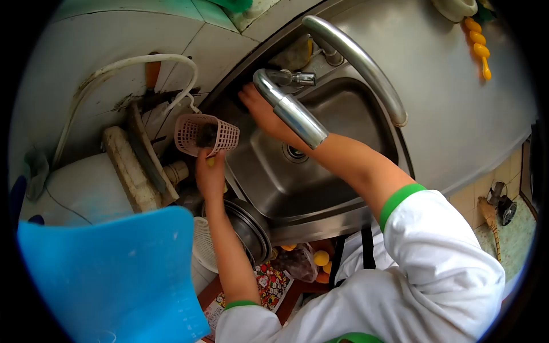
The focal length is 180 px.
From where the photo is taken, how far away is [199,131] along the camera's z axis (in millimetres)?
478

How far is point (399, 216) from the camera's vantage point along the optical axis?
14.7 cm

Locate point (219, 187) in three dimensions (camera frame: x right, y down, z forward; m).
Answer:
(-0.117, 0.047, 0.357)

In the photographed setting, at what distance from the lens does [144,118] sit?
33.0 cm

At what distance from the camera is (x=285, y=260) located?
0.721 m

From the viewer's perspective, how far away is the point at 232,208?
1.616 ft

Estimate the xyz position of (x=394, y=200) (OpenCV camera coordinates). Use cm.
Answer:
(13.6, 4.1, 16.3)

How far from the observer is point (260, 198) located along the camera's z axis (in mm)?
636

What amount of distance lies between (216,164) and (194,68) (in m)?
0.214

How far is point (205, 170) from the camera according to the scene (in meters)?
0.363

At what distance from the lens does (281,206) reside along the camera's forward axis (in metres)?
0.602

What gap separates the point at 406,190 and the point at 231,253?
0.326 m

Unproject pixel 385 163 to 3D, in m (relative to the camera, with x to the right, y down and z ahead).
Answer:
(0.154, -0.002, 0.208)

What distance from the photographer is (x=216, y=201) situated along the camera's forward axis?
34.3 centimetres
